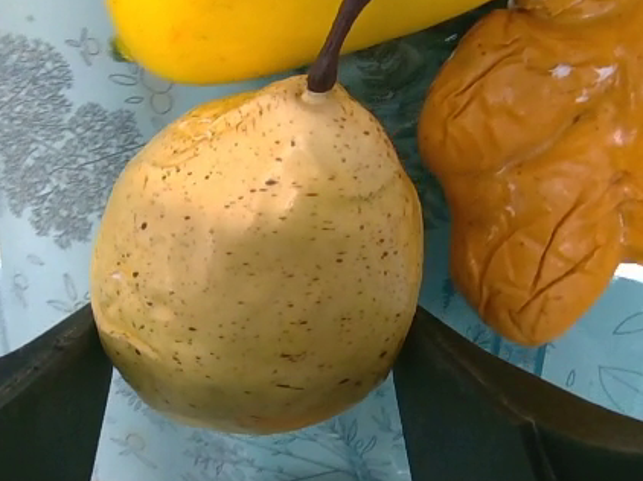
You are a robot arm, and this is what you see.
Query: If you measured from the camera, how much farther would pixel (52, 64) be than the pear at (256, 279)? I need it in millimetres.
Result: 88 mm
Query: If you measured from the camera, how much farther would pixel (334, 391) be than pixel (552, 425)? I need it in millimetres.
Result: 39 mm
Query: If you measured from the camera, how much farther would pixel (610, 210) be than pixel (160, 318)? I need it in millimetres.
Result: 24 mm
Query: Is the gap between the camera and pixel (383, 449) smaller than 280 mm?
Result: yep
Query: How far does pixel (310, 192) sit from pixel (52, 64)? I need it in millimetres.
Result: 135 mm
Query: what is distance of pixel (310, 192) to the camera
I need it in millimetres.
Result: 100 mm
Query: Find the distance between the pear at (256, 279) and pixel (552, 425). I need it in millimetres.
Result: 49 mm
